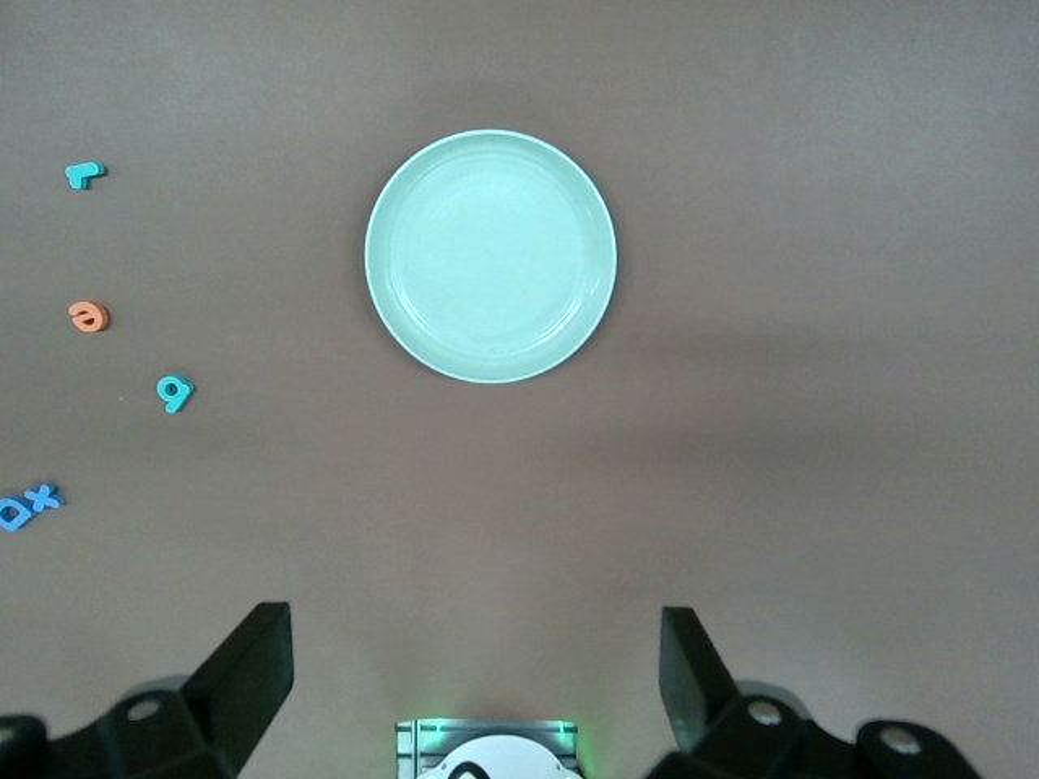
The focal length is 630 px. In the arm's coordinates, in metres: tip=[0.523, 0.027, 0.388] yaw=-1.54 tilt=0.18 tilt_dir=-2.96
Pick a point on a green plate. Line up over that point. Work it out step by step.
Green plate: at (491, 257)
Where the gripper would land: (493, 329)
Offset right in the picture ≈ 0.000 m
Offset up in the picture ≈ 0.061 m
Picture right, in the arm's axes = (cos(yaw), sin(yaw)) = (cos(-1.54), sin(-1.54)) = (0.031, -1.000)
Picture up, in the arm's axes = (-sin(yaw), cos(yaw)) = (1.000, 0.031)
Move = offset right * picture right + offset up * picture up = 0.000 * (0.031, -1.000) + 0.061 * (1.000, 0.031) = (0.061, 0.002) m
New position = tip + move = (0.523, 0.027) + (0.061, 0.002) = (0.584, 0.029) m
Distance to move = sqrt(0.061^2 + 0.002^2) = 0.061 m
Lined up before moving (within 0.02 m)? 0.061 >= 0.02, so no
